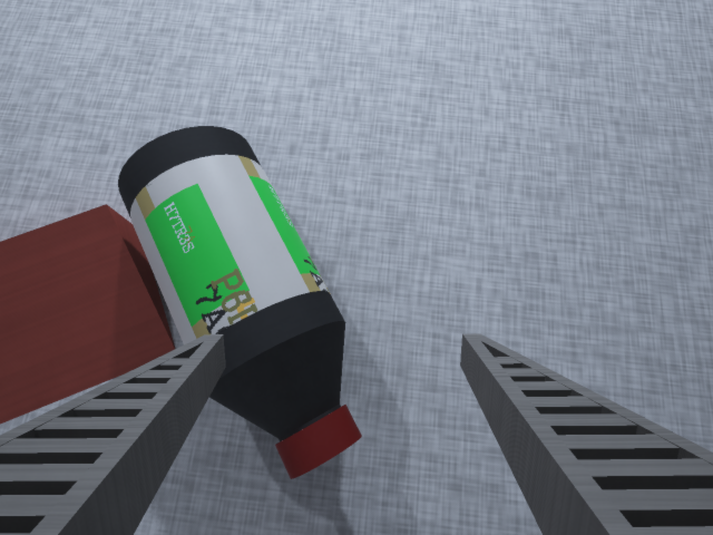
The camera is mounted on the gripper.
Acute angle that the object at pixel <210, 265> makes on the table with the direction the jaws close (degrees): 62°
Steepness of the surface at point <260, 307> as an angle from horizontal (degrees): 10°
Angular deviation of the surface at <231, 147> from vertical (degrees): 43°
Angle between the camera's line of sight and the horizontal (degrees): 73°
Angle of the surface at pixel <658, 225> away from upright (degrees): 90°
